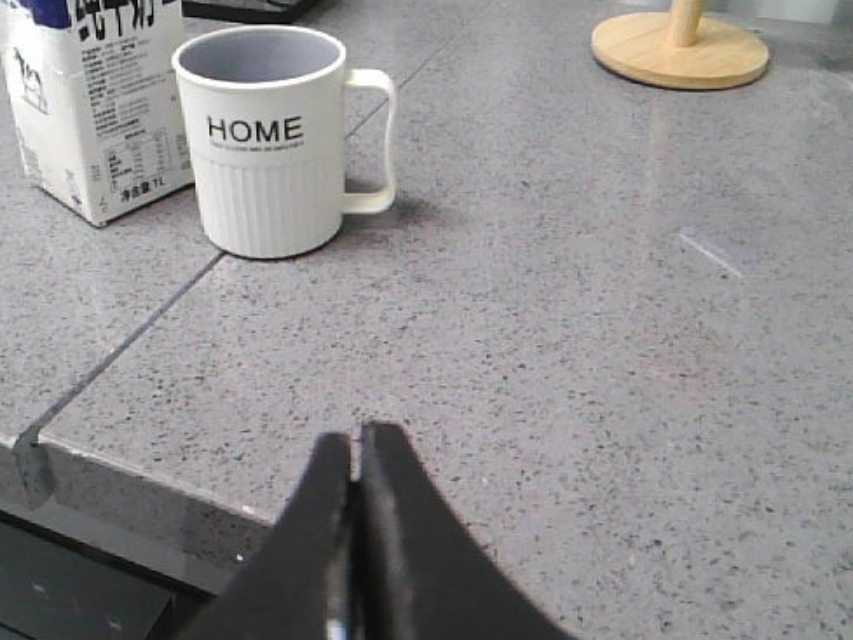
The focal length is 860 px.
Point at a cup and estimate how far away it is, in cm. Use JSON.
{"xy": [262, 88], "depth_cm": 38.3}
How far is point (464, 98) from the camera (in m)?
0.607
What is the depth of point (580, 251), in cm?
44.1
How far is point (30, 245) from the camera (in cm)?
45.8
